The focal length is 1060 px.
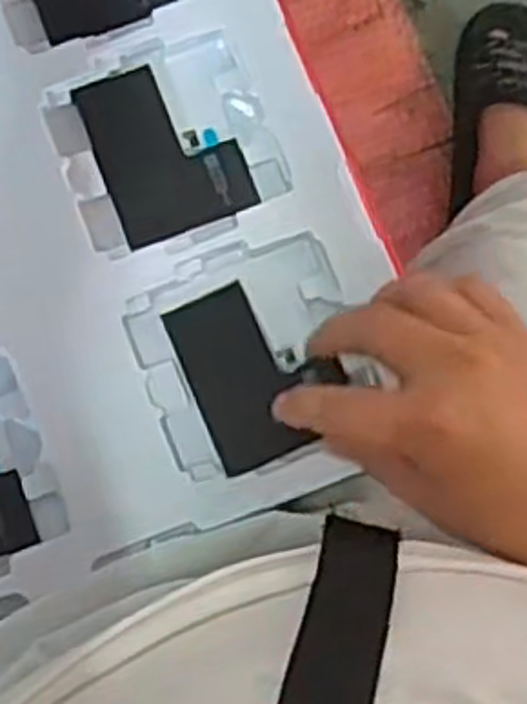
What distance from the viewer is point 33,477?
0.440 meters

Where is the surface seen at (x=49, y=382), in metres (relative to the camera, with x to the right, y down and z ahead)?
(-0.090, 0.013, 0.443)

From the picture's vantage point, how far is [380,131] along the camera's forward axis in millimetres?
1009

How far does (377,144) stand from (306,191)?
22.34 inches

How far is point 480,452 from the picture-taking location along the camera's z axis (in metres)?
0.356

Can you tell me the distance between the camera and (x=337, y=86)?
1.008 metres

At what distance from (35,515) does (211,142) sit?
17.7 cm

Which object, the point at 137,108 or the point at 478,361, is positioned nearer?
the point at 478,361

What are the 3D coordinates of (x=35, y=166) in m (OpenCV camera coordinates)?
(-0.099, -0.080, 0.451)

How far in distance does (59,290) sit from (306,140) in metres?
0.126

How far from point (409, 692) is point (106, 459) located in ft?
0.612

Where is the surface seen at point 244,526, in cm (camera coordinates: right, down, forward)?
(-0.8, 6.9, 43.2)

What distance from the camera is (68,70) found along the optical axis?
45.8 cm

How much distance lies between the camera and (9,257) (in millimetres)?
446

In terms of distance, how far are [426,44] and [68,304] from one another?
695 mm

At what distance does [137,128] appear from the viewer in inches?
18.16

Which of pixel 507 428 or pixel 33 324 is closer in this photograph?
pixel 507 428

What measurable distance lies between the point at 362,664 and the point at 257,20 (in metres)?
0.288

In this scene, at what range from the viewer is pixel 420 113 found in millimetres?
1023

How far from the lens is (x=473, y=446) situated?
14.05 inches

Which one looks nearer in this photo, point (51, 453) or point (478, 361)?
point (478, 361)
